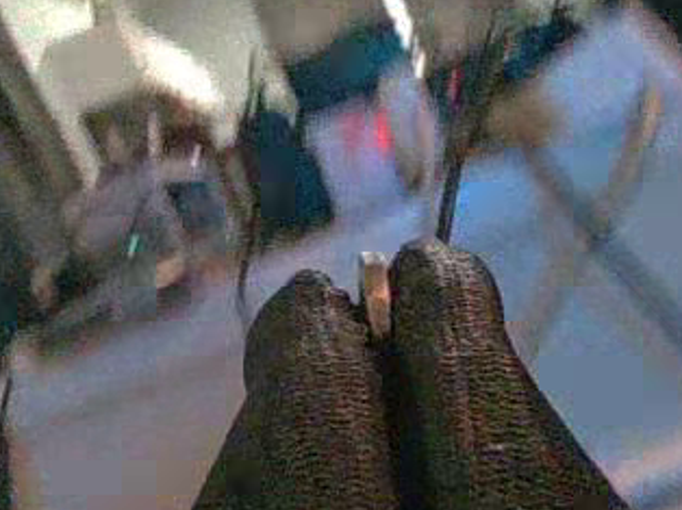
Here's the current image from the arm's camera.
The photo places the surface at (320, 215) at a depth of 53.2 cm.
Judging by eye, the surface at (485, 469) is 6.5 cm from the camera.
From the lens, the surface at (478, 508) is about 6.3 cm away.
